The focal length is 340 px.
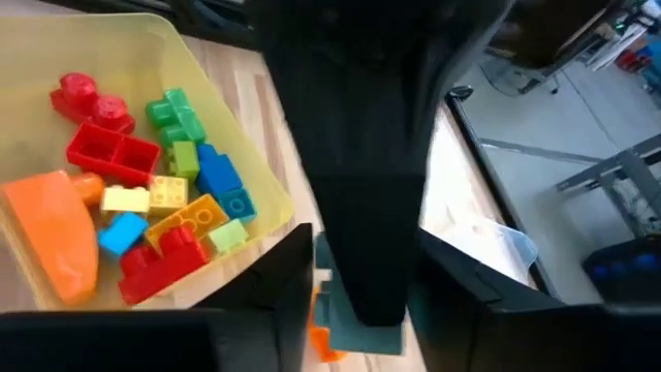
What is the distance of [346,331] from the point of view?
0.087m

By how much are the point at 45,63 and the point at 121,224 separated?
0.628 feet

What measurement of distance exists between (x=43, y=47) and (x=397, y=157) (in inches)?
15.47

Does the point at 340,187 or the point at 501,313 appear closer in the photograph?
the point at 501,313

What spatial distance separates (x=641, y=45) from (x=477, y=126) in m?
3.682

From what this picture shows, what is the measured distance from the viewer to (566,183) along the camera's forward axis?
3.007 m

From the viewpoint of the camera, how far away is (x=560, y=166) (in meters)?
3.203

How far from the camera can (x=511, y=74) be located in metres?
3.622

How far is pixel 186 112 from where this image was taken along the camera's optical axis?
340 mm

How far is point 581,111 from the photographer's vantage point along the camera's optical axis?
418.9 centimetres

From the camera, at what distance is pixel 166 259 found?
0.250 meters

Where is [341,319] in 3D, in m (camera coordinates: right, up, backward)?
(0.003, -0.035, -0.087)

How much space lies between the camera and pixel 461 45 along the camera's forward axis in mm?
70

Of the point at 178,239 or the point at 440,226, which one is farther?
the point at 440,226

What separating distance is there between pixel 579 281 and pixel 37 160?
9.931ft

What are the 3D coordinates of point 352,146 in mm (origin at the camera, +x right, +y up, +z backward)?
(5, 8, -76)

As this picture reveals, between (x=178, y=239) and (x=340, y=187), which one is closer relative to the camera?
(x=340, y=187)
